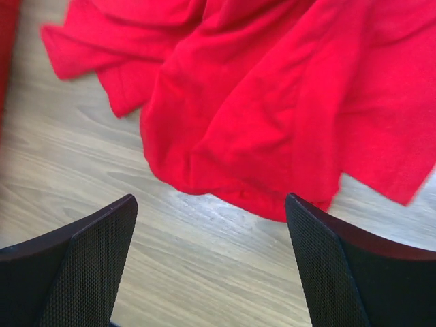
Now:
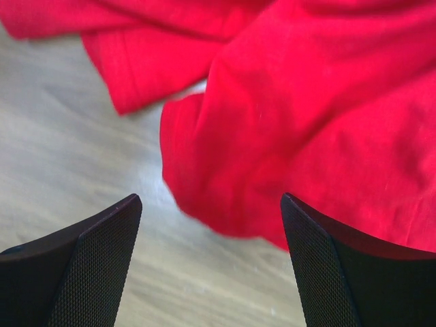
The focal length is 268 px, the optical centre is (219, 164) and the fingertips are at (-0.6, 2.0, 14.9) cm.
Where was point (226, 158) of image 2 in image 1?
[176, 135]
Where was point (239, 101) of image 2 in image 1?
[178, 95]
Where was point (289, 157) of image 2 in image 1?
[207, 126]
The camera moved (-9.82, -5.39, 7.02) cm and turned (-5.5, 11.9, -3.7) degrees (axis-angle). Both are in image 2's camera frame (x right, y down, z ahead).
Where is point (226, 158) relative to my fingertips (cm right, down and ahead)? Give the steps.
Match in image 1: (176, 135)
Lens distortion: small
Corrected for the turn = (176, 135) rotated by (5.5, -11.9, 3.7) degrees = (118, 101)
Parallax in x = 118 - 226 = -108 px
Pixels from centre = 118 - 219 = -101 px
Depth = (focal length * move right - pixels from centre * move ahead) / parallax = (268 * (-9.82) - (-101) * 7.02) / (-108) = (-2631.76 - (-709.02)) / (-108) = -1922.74 / (-108) = 17.8 cm
Right of the camera = (x - centre x) * depth / focal length = (226 - 219) * 17.8 / 268 = 0.5 cm
Down from the camera = (y - centre y) * depth / focal length = (158 - 164) * 17.8 / 268 = -0.4 cm
Offset = (right, down, depth) - fingertips = (0.5, -0.4, 17.8) - (-0.6, 2.0, 14.9) = (1.1, -2.4, 2.9) cm
Between the fingers? no
